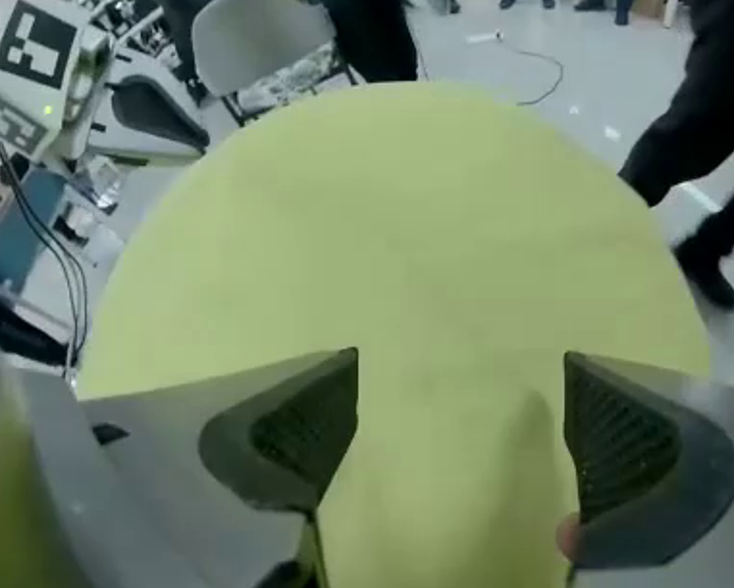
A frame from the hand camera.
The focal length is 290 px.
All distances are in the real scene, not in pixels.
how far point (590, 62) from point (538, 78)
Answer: 0.363 meters
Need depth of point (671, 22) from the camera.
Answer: 0.642 meters
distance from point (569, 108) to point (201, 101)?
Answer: 2.953 meters
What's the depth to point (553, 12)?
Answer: 1.136 meters
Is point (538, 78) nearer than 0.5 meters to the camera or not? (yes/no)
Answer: No
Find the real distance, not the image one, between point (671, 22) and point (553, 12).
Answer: 0.904 meters
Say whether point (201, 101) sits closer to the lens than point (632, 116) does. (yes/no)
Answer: No
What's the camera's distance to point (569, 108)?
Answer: 0.854 meters
